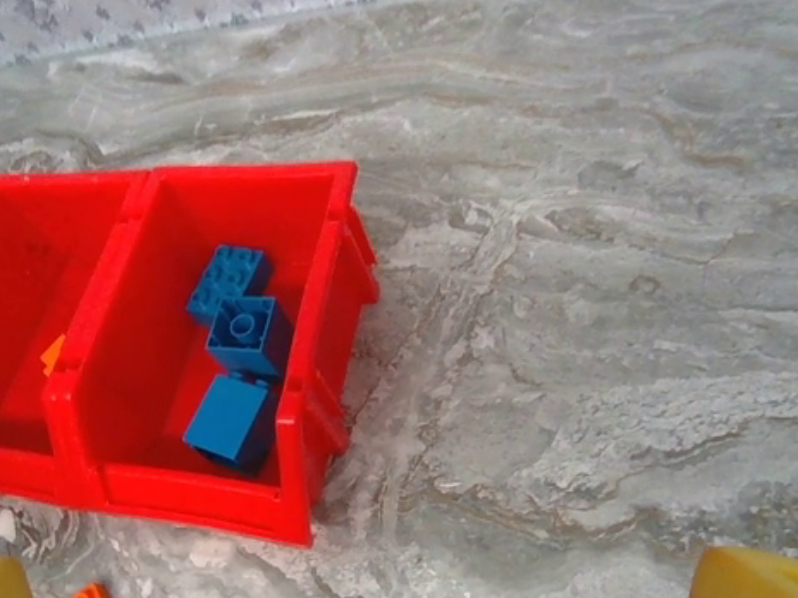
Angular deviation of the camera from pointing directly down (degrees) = 34 deg
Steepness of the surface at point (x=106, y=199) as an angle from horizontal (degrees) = 86 deg
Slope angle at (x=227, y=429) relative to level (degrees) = 2 deg
